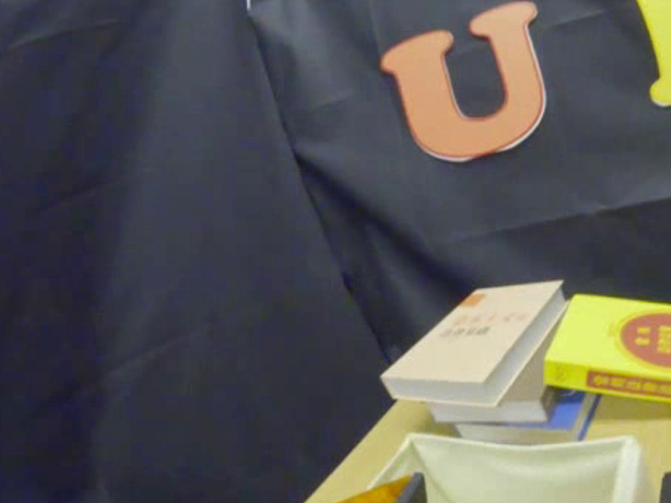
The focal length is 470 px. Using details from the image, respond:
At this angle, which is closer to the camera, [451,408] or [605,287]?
[451,408]

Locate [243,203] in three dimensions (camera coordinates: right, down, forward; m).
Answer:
(-0.203, -0.112, 0.991)

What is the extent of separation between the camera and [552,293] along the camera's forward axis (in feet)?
2.035

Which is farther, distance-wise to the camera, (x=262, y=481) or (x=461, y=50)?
(x=262, y=481)

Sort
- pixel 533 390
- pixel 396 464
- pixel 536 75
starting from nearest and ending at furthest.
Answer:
pixel 396 464
pixel 533 390
pixel 536 75

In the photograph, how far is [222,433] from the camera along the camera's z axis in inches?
35.76

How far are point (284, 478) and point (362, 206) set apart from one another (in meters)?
0.695

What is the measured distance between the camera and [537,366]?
1.669 feet

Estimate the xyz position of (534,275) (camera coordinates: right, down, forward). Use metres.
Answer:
(0.374, 0.053, 0.835)

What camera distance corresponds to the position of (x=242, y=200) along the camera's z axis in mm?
991

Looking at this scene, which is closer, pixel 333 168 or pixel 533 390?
pixel 533 390

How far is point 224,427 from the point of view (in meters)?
0.913

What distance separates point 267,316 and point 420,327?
346 millimetres

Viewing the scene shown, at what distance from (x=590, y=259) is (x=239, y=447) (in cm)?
83.7

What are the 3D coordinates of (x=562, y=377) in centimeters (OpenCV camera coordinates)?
(23.7, 15.8, 45.1)

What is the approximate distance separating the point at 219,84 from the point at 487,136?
1.995 ft

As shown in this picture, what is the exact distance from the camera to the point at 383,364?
3.540 feet

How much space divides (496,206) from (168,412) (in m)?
0.805

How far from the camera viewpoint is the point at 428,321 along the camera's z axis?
103.2 centimetres

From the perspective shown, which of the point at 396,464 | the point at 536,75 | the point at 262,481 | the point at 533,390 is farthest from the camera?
the point at 262,481

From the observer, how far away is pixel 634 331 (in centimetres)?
46.0

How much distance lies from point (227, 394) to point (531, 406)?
659 millimetres

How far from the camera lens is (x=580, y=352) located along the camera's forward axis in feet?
1.485
